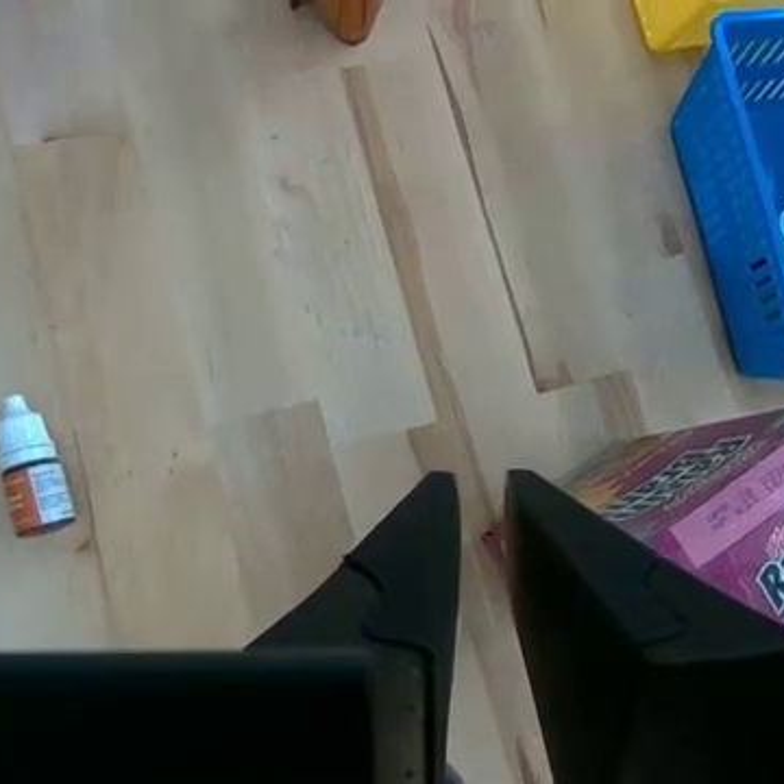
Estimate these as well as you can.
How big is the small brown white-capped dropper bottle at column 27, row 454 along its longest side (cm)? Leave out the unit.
4.9

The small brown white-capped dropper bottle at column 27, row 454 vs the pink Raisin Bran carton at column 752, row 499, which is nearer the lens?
pink Raisin Bran carton

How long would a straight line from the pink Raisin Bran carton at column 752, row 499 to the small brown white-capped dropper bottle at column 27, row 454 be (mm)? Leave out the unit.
222

